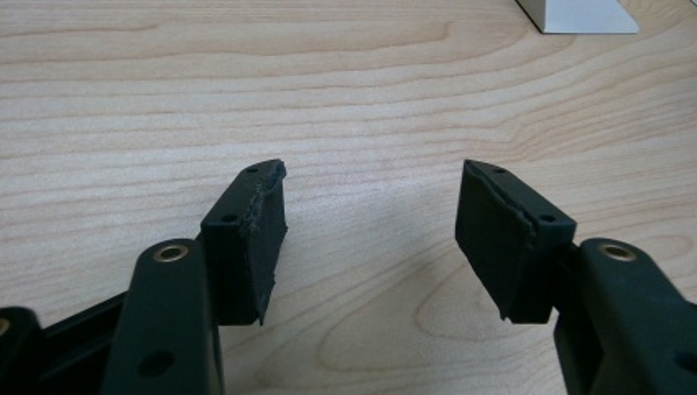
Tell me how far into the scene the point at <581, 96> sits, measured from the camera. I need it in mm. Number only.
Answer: 175
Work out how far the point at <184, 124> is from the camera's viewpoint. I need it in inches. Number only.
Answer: 4.7
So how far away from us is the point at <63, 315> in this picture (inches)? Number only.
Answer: 3.4
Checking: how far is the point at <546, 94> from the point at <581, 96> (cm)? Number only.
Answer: 2.1
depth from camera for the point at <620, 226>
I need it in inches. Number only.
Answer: 5.5
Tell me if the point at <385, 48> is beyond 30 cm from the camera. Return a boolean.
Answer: false
